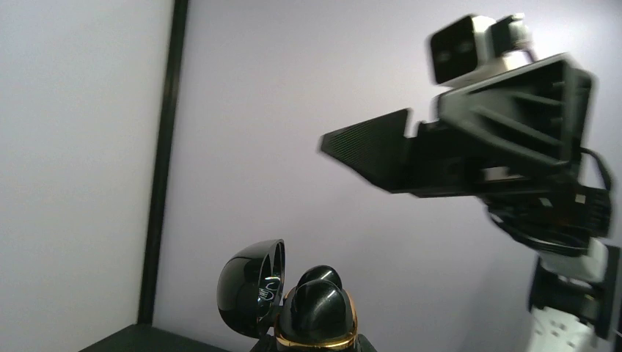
Q1. Check if the spot at (584, 111) is closer to camera than the spot at (86, 186). (Y/N)
A1. Y.

Q2. Check whether the distance from the camera to the spot at (92, 63) is below 1000 mm. (Y/N)
A2. Y.

Q3. How far back from the lens is the spot at (554, 225) in mm? Tell me briefly.
A3. That's 267 mm.

Q4. Depth reading at the spot at (475, 199) in mm? Tell me briefly.
A4. Maybe 632 mm.

Q5. Tell me if the spot at (348, 52) is nearer to the camera than 1600 mm. (Y/N)
A5. Y.

Q6. Along the viewing direction, how far away is the spot at (472, 242) in mm? Tell me briefly.
A6. That's 632 mm.

